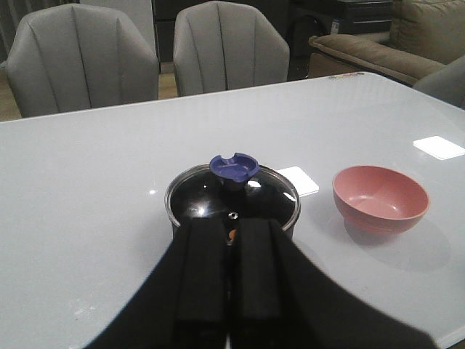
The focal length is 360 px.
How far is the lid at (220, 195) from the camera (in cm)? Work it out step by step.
True size ≈ 17.4 cm
Opposite edges: (166, 194), (299, 198)
Apparent size = √((299 - 166)² + (198 - 194)²) = 133 px
Depth = focal length · true size / apparent size = 360 · 17.4 / 133 = 47.1 cm
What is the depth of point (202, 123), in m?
0.858
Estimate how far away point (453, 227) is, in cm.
55.4
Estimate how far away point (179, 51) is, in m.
1.310
